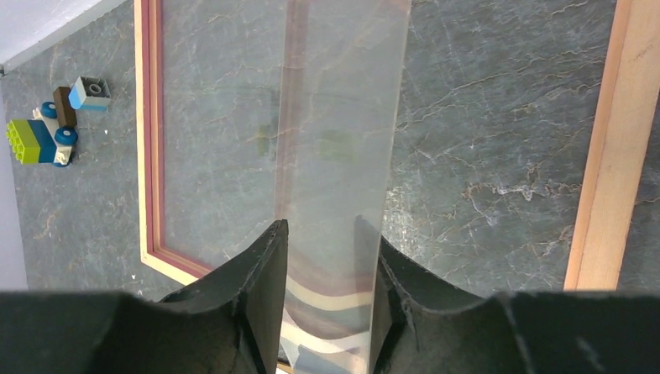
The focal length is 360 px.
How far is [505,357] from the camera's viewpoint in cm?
3.5

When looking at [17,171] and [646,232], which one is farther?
[17,171]

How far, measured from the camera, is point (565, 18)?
18.8 cm

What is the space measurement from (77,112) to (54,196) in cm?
19.5

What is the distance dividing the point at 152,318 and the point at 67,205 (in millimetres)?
704

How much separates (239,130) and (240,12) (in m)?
0.105

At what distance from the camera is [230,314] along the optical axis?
6.1 cm

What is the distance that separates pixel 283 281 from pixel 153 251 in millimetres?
350

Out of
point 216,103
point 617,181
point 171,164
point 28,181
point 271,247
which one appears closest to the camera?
point 271,247

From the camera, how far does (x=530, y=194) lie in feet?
0.675

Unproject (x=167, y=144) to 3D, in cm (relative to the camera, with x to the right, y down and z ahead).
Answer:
(-18.4, -4.7, 40.6)

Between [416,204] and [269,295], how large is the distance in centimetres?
16.5

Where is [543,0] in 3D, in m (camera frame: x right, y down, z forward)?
(0.113, -0.099, 0.193)

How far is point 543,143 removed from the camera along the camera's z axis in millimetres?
199

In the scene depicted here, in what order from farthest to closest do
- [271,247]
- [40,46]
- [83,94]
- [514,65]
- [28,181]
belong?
1. [28,181]
2. [40,46]
3. [83,94]
4. [514,65]
5. [271,247]

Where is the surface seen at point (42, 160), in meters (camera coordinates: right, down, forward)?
(-0.429, -0.040, 0.530)

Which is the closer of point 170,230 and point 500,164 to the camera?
point 500,164

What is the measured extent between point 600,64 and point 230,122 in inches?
11.06

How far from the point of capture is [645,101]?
159 mm

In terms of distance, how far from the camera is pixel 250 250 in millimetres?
107

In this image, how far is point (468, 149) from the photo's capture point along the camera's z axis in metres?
0.222

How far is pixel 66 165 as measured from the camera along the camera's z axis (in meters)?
0.562

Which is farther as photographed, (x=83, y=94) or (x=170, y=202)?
(x=83, y=94)
